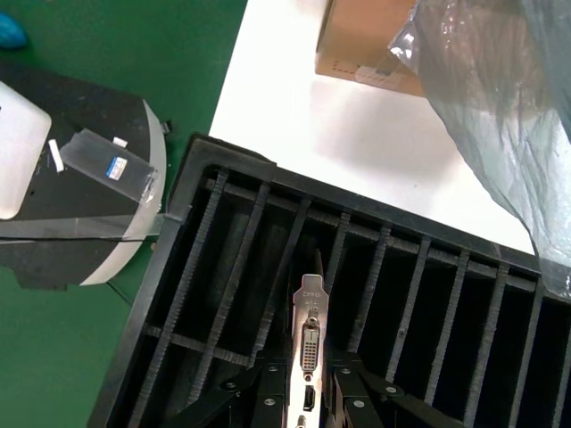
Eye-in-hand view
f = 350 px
What's the depth of pixel (64, 56) in this frame? Give it in meters. Just the number.
Answer: 1.16
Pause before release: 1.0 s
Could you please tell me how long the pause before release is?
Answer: 1.0 s
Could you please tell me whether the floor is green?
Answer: Yes, the floor is green.
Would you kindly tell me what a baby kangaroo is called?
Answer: A joey.
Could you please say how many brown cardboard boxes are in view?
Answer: One cardboard box.
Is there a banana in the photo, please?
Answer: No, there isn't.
